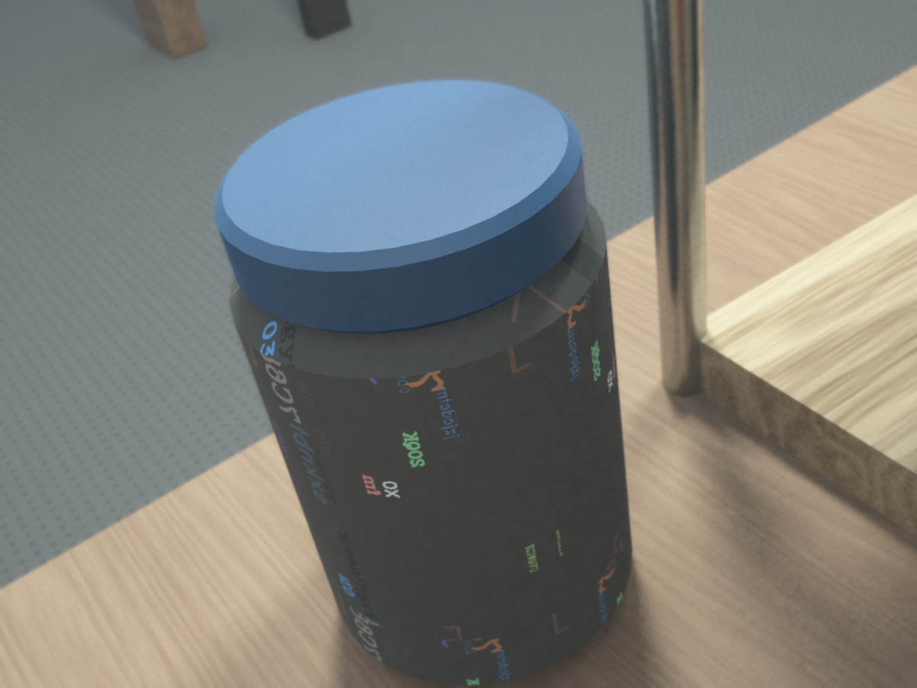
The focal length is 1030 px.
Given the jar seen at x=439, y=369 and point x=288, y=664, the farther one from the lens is point x=288, y=664.
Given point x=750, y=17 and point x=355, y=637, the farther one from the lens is point x=750, y=17.
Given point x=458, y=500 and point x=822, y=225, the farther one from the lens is point x=822, y=225.
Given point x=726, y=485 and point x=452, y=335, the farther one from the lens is point x=726, y=485.
